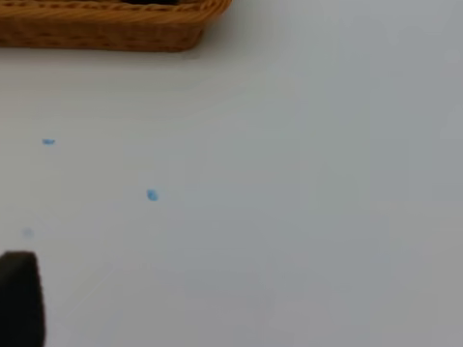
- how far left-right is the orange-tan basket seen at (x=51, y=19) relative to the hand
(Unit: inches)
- left 6.5 in
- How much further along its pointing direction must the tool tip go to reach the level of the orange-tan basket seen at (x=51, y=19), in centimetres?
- 38.4 cm
